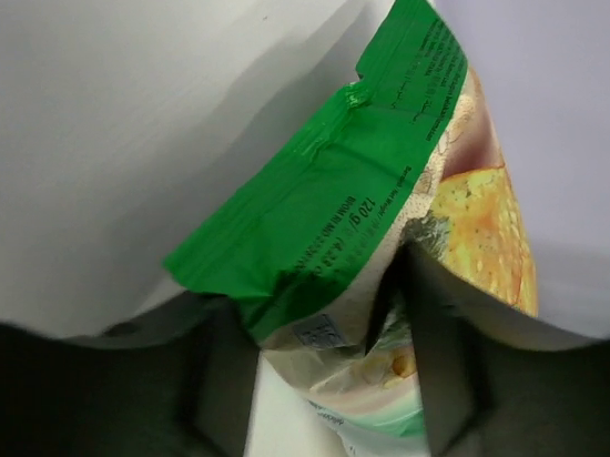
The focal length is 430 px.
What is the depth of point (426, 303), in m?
0.105
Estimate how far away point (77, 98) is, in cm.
11.8
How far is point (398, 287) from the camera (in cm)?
12.6
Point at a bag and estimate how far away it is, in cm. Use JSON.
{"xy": [395, 162], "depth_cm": 12.9}
